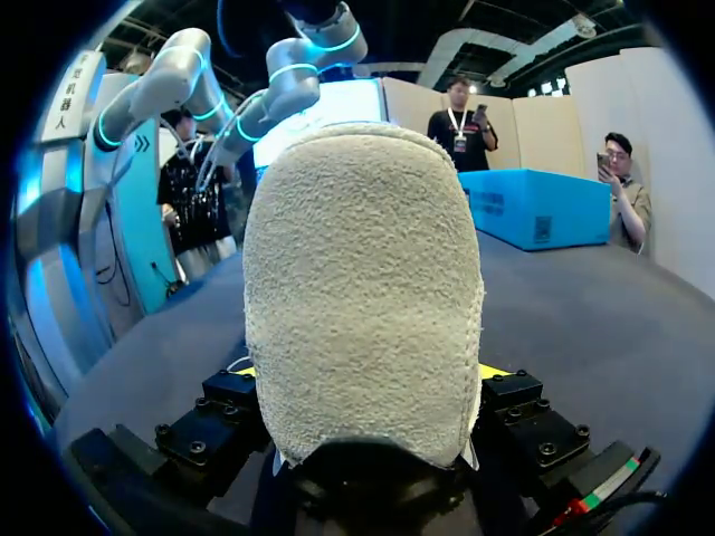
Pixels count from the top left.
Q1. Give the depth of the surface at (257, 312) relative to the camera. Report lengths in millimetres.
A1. 60 millimetres.

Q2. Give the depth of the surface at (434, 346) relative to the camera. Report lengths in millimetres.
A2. 56 millimetres.

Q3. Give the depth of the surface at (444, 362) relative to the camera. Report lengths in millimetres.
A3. 56 millimetres.

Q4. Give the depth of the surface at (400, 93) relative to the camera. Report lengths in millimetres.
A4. 1563 millimetres.

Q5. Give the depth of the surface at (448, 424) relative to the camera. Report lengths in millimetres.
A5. 54 millimetres.

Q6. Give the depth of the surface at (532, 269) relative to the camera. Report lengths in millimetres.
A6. 272 millimetres.

